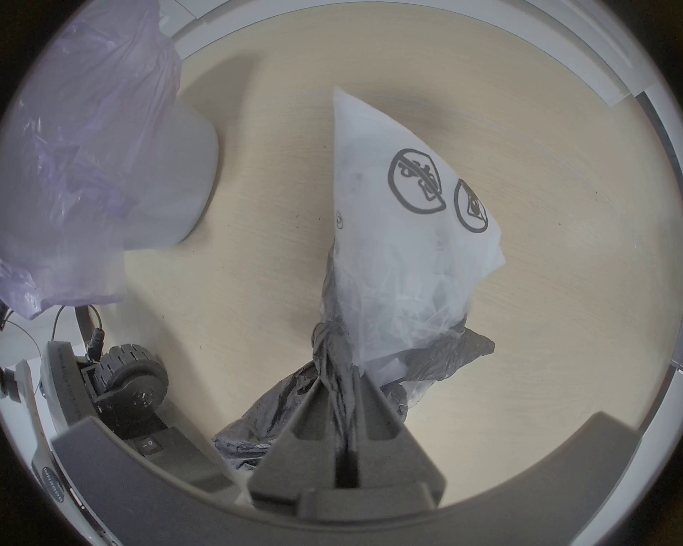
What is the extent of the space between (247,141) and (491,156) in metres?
0.234

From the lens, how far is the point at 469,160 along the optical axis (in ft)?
0.387

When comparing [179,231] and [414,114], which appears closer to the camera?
[414,114]

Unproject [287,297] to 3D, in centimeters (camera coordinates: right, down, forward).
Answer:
(-4.7, 2.1, 15.7)

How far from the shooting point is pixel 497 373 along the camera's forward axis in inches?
4.90

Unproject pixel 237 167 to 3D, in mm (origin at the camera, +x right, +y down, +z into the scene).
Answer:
(-110, -111, 160)

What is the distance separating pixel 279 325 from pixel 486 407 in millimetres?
220

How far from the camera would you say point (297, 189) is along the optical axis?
5.84 inches

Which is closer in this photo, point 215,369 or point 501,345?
point 501,345

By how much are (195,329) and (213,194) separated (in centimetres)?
16.4

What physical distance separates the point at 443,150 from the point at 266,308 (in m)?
0.207

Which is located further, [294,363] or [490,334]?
[294,363]

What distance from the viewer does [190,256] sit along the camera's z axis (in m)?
0.181

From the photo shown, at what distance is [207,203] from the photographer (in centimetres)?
17.1

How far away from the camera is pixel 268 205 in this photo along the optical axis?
155 mm

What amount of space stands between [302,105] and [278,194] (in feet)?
0.322

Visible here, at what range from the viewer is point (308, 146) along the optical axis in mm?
143

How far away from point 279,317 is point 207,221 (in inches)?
5.28

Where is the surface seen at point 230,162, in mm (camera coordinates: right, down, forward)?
(-120, -121, 162)

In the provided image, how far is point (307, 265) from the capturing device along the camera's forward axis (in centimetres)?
15.1

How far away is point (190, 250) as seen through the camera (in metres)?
0.181
